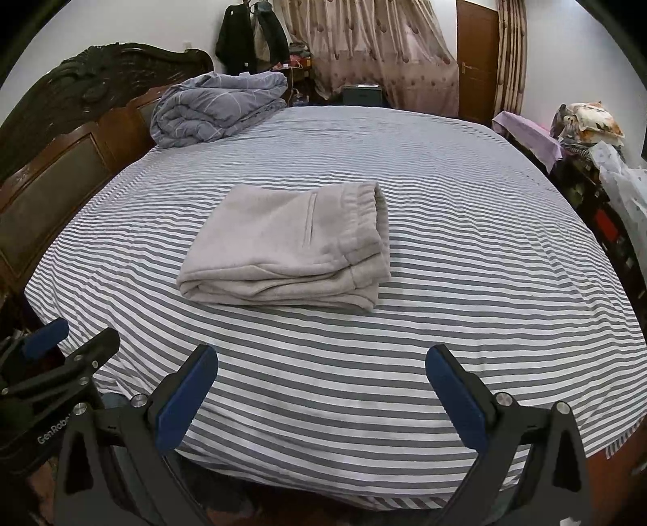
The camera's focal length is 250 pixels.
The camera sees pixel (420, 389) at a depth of 237 millimeters.
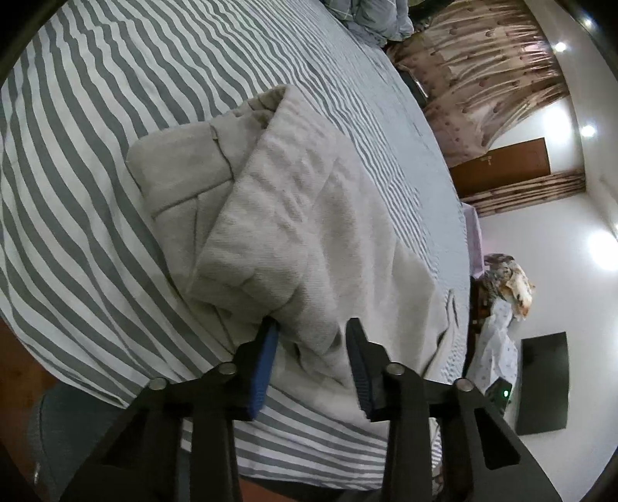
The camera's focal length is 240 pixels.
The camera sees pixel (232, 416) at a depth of 59 millimeters.
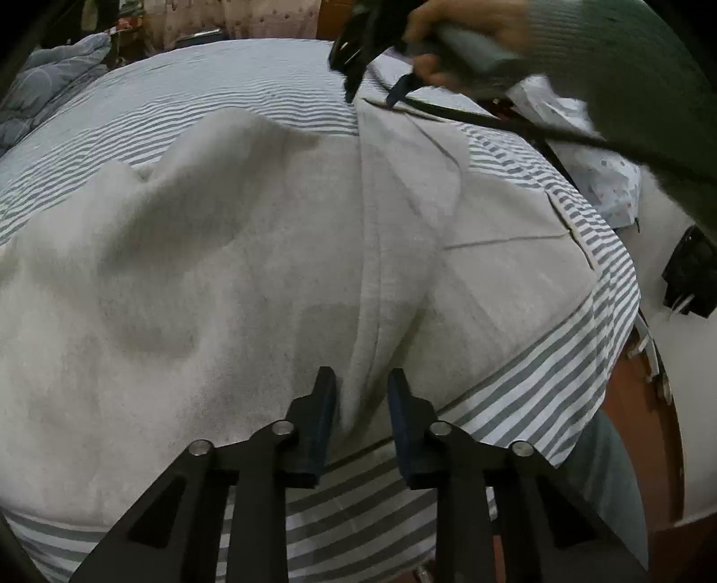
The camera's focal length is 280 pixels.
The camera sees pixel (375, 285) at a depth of 157 millimeters.
